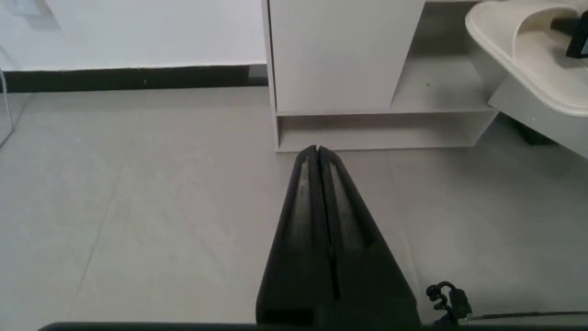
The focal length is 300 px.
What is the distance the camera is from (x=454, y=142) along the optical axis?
2.614 ft

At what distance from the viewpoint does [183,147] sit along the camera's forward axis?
798 millimetres

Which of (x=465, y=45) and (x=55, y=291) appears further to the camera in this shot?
(x=465, y=45)

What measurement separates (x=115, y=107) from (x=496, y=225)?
3.478 feet

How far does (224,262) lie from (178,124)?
421 millimetres

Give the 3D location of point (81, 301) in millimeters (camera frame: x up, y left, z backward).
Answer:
(-259, 417, -593)

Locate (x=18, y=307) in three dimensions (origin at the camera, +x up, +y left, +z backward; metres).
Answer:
(-0.268, 0.535, -0.588)

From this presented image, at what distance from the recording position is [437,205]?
2.353ft

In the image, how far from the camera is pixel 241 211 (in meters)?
0.699

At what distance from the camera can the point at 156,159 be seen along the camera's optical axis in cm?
77.5

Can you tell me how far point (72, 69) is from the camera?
33.83 inches

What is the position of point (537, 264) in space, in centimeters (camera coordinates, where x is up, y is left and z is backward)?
(-20.3, -54.1, -64.3)

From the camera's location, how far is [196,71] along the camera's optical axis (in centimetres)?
87.8

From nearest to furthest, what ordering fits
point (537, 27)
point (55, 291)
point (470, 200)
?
point (537, 27)
point (55, 291)
point (470, 200)

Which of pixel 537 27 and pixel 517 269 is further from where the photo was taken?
pixel 517 269

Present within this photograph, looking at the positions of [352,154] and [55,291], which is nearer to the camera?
[55,291]

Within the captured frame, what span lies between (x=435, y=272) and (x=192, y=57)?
830 mm

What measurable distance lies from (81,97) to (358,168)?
84.4 cm

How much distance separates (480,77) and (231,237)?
0.713m

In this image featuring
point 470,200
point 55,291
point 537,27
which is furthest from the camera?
point 470,200

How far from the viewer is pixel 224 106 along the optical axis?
2.872 feet

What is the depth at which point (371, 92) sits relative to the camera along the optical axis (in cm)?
63.4

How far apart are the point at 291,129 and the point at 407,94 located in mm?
302
